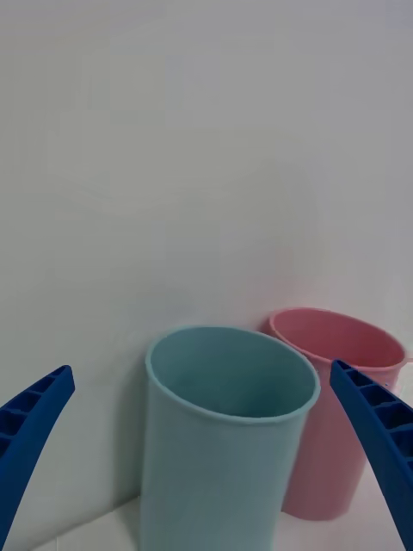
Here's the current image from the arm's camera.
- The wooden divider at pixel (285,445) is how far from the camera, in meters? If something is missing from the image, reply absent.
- absent
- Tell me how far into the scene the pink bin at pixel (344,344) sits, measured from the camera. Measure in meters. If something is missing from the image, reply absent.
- About 0.495 meters
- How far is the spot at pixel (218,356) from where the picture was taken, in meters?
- About 0.403 meters
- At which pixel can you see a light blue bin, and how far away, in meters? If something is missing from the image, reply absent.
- (224,457), 0.265 meters
